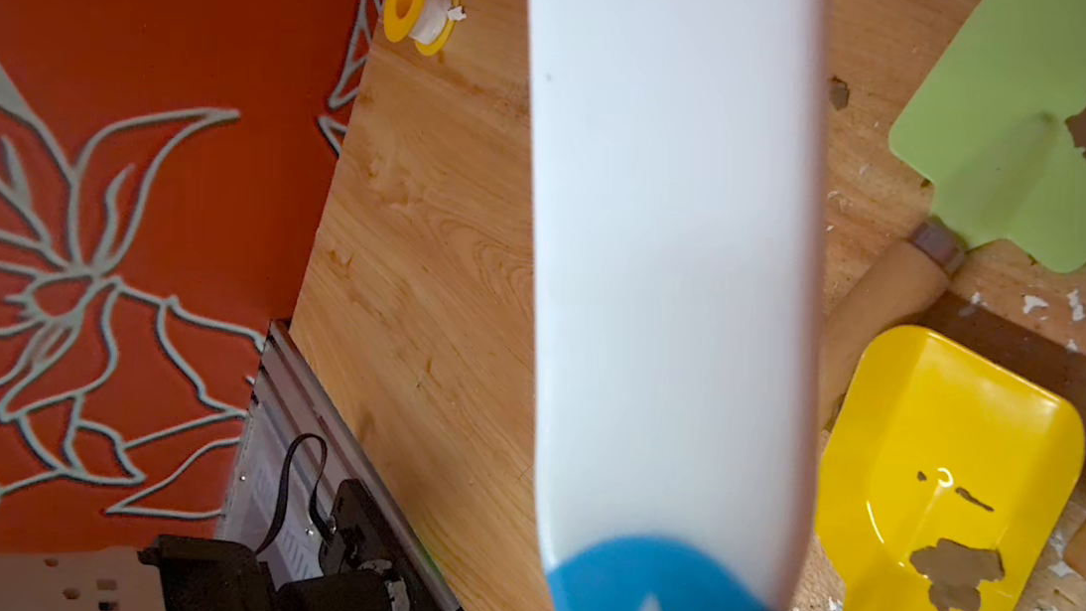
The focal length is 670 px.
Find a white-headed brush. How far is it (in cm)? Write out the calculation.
Pixel: (674, 147)
Edge pixels: (536, 328), (815, 328)
Span in the image = 815 - 536 = 279 px
Actual span ≈ 2.7 cm
Depth = focal length * actual span / span in the image = 670 * 2.7 / 279 = 6.5 cm
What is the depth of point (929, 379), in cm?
20.9
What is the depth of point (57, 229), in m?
0.493
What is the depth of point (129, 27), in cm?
47.5
